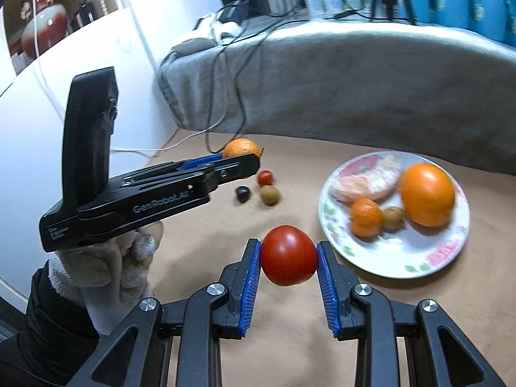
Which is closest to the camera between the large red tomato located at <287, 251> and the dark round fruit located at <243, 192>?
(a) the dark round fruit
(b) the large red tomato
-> (b) the large red tomato
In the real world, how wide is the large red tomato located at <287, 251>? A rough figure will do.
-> 1 inch
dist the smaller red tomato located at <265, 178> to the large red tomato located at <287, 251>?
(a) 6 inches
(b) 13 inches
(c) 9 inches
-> (c) 9 inches
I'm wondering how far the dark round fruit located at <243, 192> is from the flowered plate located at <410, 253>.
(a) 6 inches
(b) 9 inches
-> (b) 9 inches
